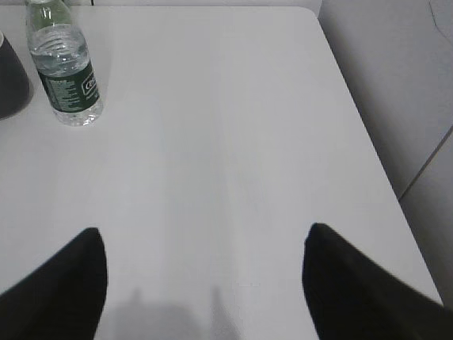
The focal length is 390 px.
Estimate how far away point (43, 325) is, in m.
0.079
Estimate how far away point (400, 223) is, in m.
0.396
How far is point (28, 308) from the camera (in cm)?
7.7
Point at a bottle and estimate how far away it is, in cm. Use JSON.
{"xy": [57, 43], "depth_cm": 39.0}
